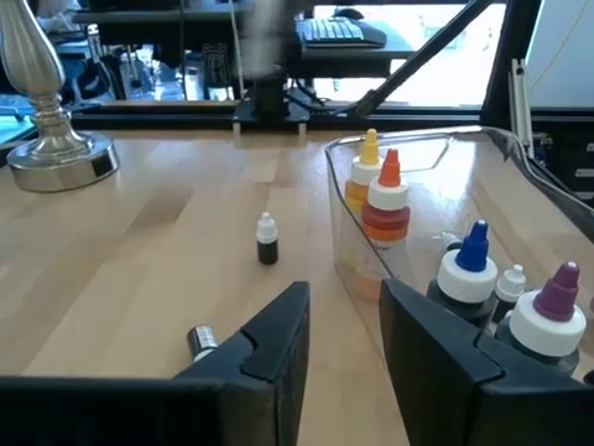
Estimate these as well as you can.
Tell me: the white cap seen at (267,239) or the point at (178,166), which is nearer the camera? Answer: The white cap seen at (267,239), by the look of it.
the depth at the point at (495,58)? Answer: 0.608 meters from the camera.
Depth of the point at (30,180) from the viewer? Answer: Estimated at 0.489 meters.
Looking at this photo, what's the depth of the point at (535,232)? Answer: That's 0.412 meters.
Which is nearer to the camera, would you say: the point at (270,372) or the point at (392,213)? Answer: The point at (270,372), it seems.
